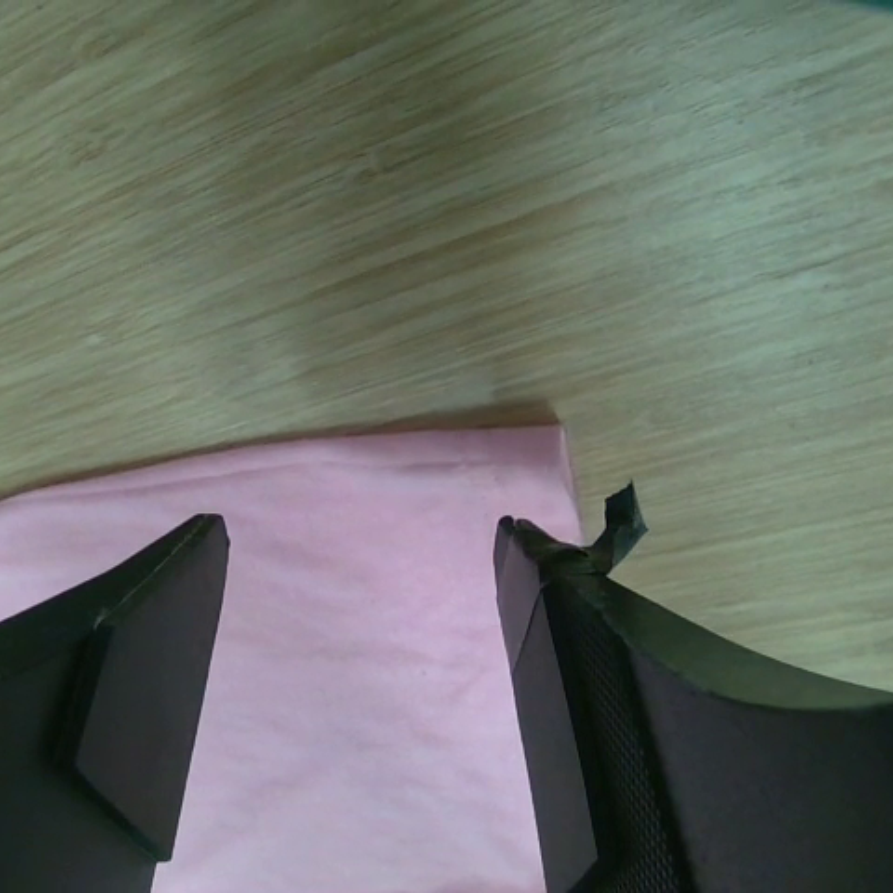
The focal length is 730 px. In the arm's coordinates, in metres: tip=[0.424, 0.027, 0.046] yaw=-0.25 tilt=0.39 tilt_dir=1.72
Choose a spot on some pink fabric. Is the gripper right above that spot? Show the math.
Pink fabric: at (358, 767)
Spot straight below the gripper: (380, 457)
Offset right in the image ≈ -0.006 m
Offset up in the image ≈ -0.124 m
Image right, in the arm's axes = (cos(yaw), sin(yaw)) = (cos(-0.25), sin(-0.25)) = (0.969, -0.247)
Image up, in the arm's axes = (-sin(yaw), cos(yaw)) = (0.247, 0.969)
Move = offset right × image right + offset up × image up = -0.006 × (0.969, -0.247) + (-0.124) × (0.247, 0.969) = (-0.036, -0.119) m
New position = tip + move = (0.424, 0.027) + (-0.036, -0.119) = (0.388, -0.092) m
Length of the move = √((-0.036)² + (-0.119)²) = 0.124 m
Lined up (within 0.02 m)? 0.124 ≥ 0.02, so no
